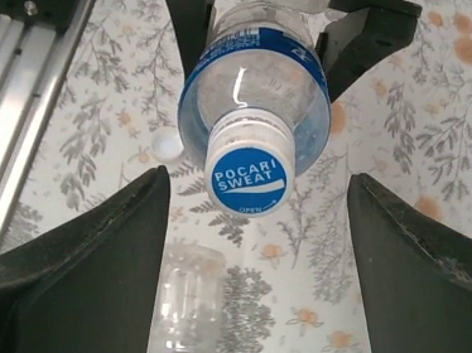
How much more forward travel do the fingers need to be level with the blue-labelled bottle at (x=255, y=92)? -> 1.7 in
